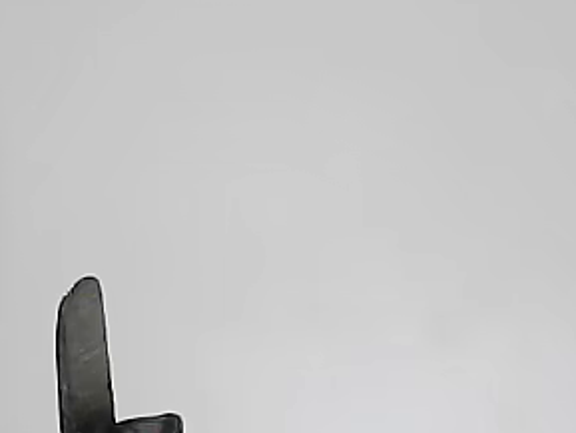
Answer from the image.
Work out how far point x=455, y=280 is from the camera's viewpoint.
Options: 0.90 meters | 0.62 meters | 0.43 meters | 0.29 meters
0.29 meters
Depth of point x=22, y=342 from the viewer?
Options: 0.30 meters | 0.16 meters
0.30 meters
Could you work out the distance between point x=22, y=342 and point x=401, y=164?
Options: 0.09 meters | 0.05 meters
0.09 meters
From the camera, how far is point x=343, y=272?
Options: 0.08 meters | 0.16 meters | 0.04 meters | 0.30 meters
0.30 meters
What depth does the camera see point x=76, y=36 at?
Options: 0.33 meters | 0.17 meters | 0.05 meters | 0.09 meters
0.33 meters
